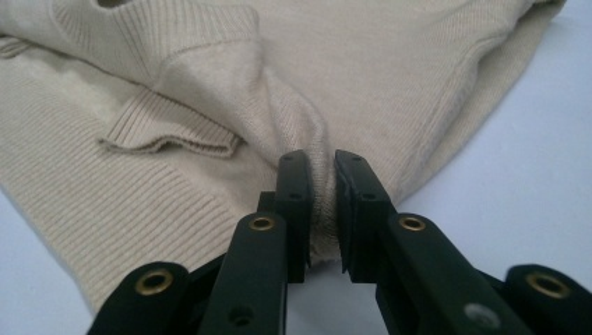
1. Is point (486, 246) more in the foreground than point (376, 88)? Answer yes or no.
Yes.
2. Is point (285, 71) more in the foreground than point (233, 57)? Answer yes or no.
No.
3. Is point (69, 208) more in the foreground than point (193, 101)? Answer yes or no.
Yes.
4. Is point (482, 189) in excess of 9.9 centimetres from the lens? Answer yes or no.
Yes.
